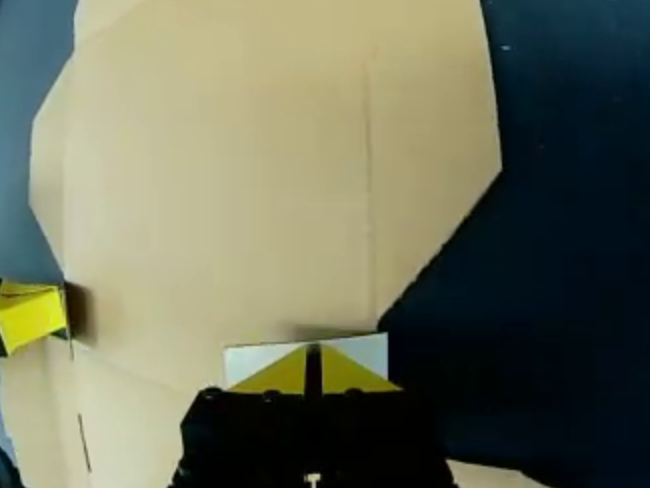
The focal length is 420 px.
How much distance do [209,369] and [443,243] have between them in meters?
0.10

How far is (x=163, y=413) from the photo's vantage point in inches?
6.57

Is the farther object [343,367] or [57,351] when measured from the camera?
[57,351]

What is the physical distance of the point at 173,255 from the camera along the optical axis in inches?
6.15

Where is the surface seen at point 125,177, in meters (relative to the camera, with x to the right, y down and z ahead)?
(-0.089, -0.028, 0.171)

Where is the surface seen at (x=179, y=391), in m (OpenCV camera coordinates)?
(-0.059, 0.062, 0.160)

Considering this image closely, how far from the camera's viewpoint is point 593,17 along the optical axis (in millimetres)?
81

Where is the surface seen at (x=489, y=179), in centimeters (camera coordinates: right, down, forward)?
(4.0, -1.5, 9.6)

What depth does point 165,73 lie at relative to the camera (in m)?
0.16

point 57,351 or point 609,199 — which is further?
point 57,351

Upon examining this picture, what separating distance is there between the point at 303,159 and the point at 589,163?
0.08m

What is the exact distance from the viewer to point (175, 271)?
0.16m

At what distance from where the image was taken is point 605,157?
0.277 feet

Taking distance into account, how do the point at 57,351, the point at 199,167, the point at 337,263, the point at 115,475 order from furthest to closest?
1. the point at 57,351
2. the point at 115,475
3. the point at 199,167
4. the point at 337,263

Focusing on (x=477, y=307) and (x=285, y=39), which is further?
(x=285, y=39)

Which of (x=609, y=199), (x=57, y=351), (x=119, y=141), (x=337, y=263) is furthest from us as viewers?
(x=57, y=351)

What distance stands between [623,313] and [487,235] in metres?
0.04

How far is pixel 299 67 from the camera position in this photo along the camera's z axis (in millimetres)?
123

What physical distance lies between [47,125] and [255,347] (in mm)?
199

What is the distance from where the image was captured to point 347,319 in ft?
0.39

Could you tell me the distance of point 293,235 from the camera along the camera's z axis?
0.419 feet

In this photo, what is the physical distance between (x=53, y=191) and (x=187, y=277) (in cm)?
12.7

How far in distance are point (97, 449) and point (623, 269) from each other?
10.43 inches
